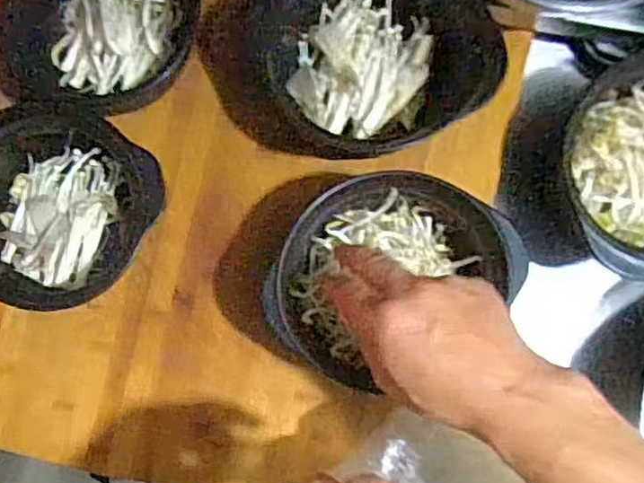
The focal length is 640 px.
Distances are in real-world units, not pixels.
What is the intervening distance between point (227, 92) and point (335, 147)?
0.111m

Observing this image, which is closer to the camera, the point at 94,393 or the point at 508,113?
the point at 94,393

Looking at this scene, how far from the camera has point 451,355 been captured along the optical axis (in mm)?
392

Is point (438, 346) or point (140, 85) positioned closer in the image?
point (438, 346)

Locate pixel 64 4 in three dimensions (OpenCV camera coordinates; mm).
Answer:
(-233, -213, 574)

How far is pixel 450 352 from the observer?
0.393 m

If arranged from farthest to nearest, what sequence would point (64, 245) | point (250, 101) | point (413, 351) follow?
1. point (250, 101)
2. point (64, 245)
3. point (413, 351)

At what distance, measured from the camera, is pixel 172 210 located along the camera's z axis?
0.580m

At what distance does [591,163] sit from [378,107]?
0.178 metres

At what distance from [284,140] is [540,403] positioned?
1.040ft

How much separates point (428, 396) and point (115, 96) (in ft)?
1.252

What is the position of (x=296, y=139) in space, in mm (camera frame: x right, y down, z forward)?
(-26, -88, 587)

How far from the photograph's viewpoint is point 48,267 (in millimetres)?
532

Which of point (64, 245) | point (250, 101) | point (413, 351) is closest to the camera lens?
point (413, 351)

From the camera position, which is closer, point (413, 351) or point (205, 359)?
point (413, 351)

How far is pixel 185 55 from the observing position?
1.938 feet

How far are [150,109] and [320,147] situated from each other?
0.518ft

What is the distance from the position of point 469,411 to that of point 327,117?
295 millimetres

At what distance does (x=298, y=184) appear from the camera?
1.932ft

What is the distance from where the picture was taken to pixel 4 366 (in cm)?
54.1

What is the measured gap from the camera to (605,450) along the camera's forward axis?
1.203 ft

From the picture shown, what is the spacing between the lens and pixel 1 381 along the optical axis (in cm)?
53.9

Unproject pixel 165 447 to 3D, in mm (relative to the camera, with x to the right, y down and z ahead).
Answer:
(-142, 188, 552)
